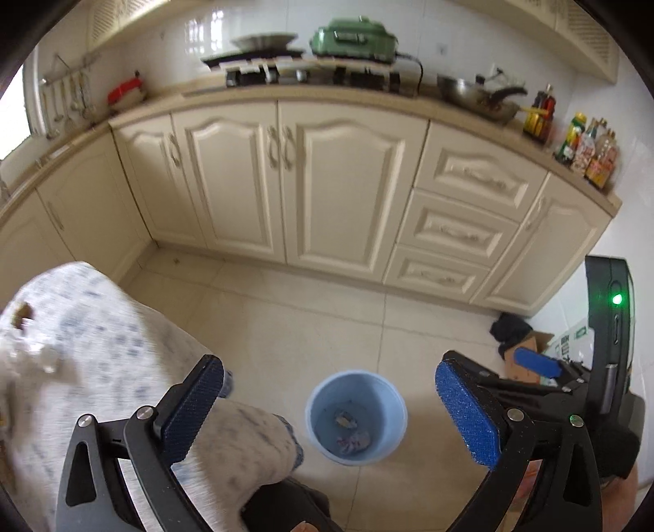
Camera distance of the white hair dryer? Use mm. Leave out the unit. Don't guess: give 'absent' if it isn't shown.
absent
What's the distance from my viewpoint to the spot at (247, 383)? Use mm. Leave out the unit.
865
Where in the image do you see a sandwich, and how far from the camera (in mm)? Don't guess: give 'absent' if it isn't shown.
absent
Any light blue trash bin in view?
Yes
